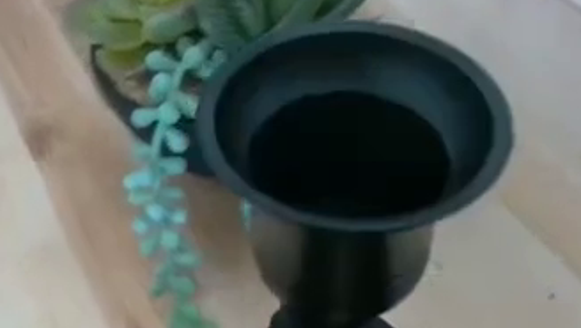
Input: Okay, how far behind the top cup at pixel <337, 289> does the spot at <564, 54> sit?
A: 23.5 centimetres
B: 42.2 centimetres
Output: A
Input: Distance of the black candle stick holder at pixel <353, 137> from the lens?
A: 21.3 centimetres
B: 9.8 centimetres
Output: B
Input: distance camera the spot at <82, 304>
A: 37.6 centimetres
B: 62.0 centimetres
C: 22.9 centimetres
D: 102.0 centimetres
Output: C
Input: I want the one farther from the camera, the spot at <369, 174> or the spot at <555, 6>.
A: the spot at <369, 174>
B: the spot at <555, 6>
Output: B
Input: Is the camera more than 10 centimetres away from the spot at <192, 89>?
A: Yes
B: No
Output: A
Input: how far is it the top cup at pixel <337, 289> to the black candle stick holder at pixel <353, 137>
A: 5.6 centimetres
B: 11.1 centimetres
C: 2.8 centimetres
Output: C
